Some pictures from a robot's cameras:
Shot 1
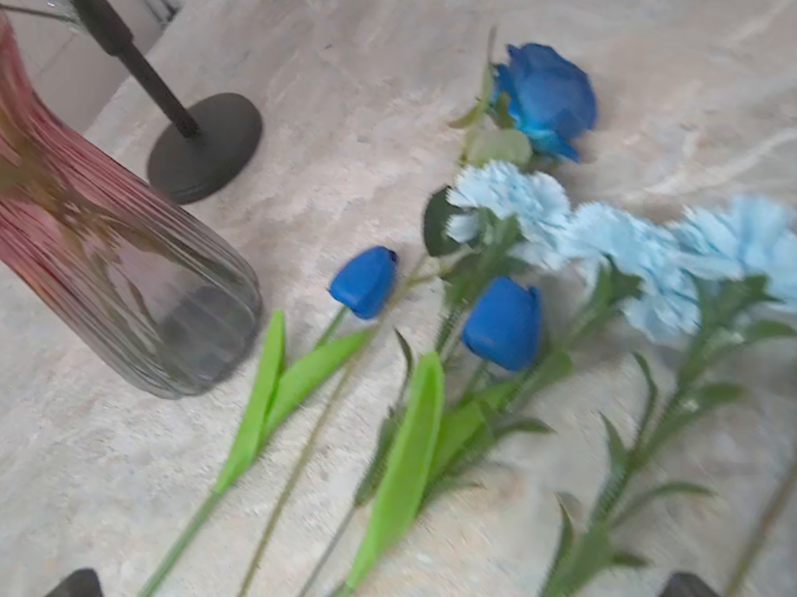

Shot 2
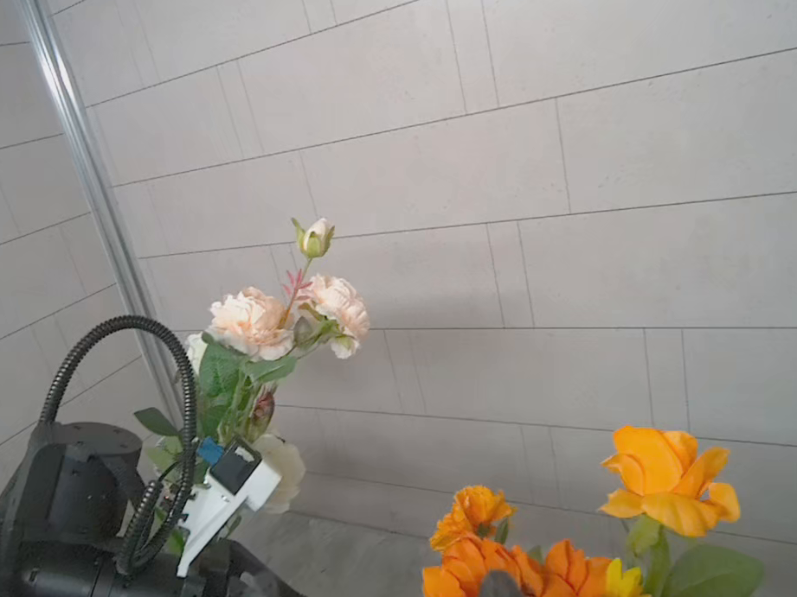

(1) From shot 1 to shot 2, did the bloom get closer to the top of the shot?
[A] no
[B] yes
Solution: [A]
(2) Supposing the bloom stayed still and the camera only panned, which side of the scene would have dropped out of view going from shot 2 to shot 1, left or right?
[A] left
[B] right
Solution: [B]
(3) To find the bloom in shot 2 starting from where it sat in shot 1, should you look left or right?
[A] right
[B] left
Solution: [B]
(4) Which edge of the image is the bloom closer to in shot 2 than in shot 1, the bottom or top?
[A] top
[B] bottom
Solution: [B]
